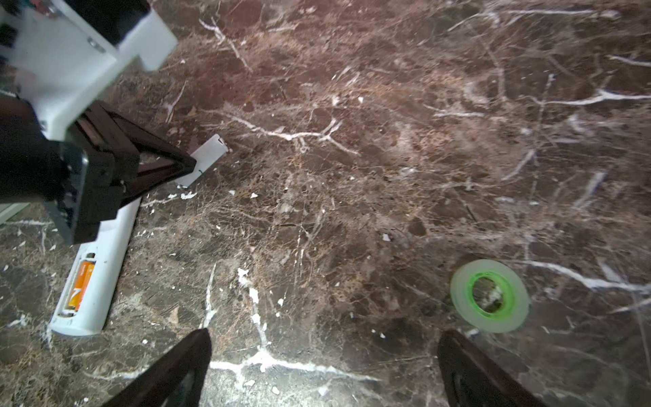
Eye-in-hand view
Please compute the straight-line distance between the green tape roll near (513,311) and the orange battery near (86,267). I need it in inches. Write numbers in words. sixteen inches
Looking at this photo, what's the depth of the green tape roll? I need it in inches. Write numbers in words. seven inches
